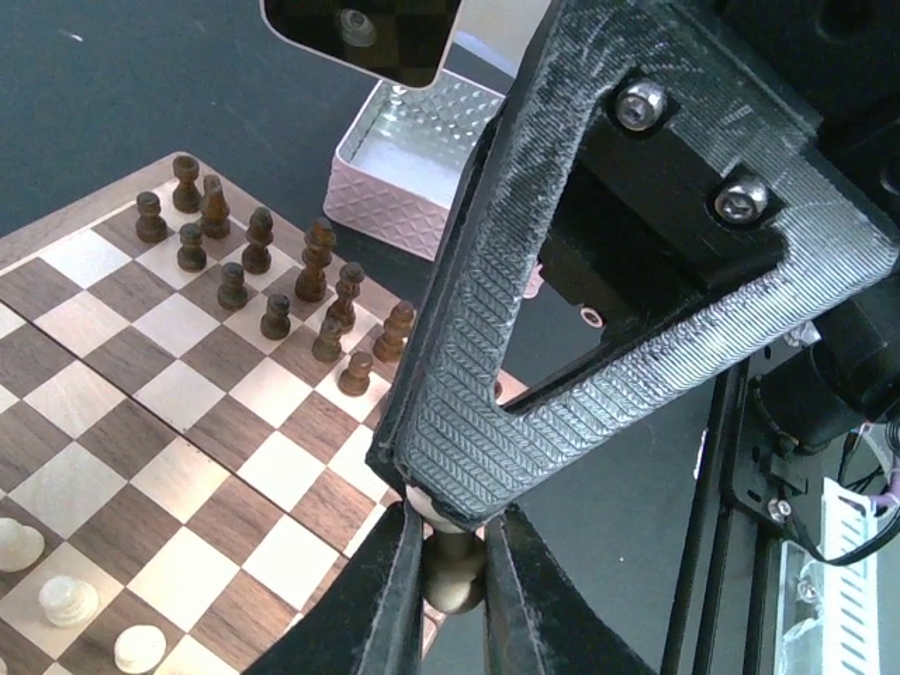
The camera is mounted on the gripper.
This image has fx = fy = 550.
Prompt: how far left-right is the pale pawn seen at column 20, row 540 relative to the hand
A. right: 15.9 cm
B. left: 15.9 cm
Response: B

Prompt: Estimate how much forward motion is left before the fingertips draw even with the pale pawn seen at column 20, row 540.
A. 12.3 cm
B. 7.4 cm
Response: B

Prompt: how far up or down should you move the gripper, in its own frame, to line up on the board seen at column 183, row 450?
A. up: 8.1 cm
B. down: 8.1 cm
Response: B

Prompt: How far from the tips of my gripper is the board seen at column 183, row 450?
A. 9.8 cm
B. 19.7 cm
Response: B

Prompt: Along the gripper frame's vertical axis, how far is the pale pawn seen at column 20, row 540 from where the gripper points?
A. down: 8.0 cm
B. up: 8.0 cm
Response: A

